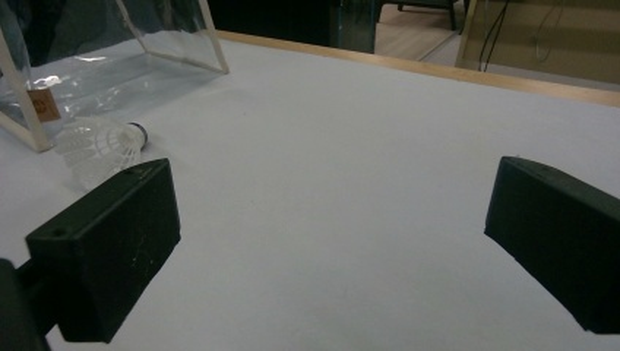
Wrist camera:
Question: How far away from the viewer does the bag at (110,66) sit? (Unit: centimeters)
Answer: 51.5 cm.

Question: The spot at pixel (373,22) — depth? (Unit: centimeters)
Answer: 207.1 cm.

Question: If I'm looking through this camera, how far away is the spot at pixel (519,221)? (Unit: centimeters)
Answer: 8.1 cm.

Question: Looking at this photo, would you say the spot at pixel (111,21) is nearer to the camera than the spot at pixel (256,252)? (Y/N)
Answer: N.

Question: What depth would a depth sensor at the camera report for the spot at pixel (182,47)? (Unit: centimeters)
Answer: 48.4 cm.

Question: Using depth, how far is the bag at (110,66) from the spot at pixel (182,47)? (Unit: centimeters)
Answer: 13.5 cm.

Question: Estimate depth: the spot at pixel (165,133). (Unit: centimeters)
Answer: 33.6 cm.

